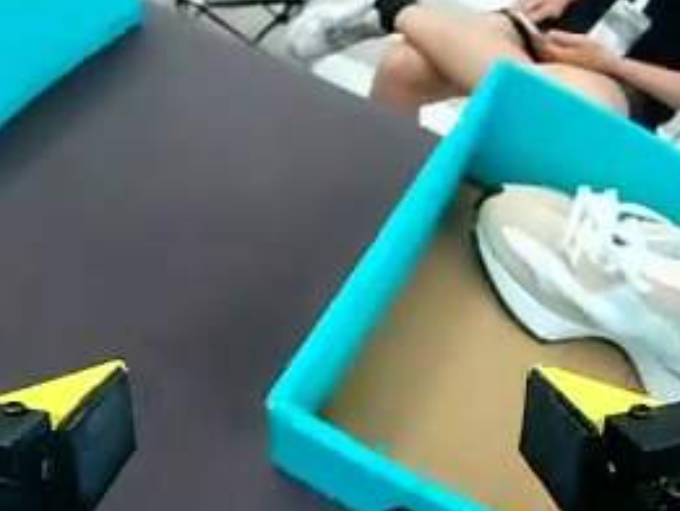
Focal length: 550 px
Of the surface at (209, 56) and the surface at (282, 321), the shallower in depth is the surface at (282, 321).
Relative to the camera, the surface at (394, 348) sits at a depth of 39.9 cm.
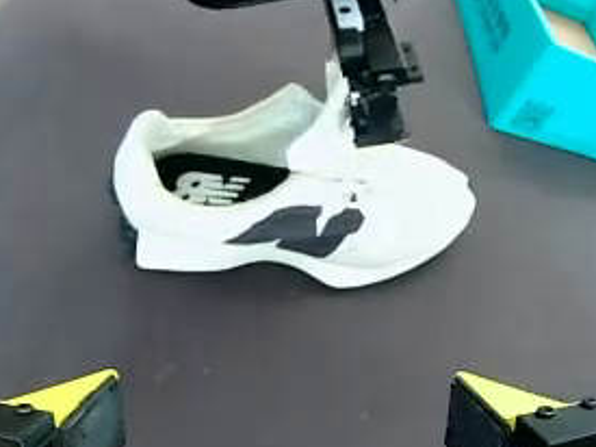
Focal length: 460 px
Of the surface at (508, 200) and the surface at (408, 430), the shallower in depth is the surface at (408, 430).
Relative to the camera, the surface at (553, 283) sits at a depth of 40.3 cm.
